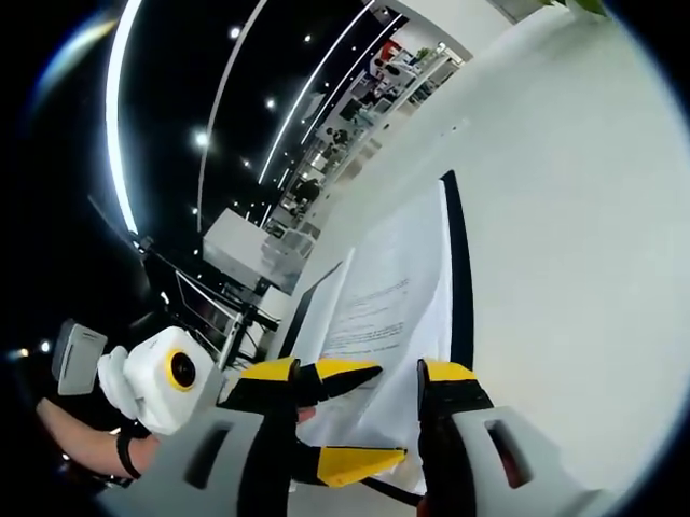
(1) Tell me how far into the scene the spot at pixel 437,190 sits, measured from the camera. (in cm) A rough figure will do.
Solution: 25 centimetres or so.
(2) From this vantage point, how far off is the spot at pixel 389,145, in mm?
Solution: Depth: 748 millimetres.
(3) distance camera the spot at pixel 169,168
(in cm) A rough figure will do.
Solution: Roughly 228 centimetres from the viewpoint.
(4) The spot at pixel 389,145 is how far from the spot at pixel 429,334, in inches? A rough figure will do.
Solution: About 31 inches, straight-line.
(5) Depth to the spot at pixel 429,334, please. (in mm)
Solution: I'd estimate 140 millimetres.
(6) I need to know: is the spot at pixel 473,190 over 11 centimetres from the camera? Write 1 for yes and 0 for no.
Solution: 1
